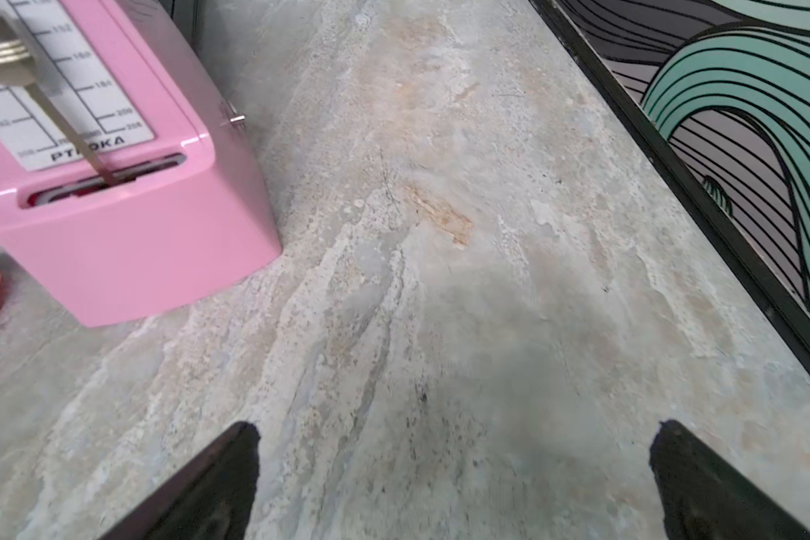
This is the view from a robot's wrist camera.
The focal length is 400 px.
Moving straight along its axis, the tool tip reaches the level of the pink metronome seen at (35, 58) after 0.078 meters.
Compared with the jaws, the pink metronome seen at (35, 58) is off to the left.
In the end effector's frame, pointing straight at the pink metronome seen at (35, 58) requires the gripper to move up.
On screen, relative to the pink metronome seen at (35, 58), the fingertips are lower.
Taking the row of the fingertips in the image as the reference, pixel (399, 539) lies below it.
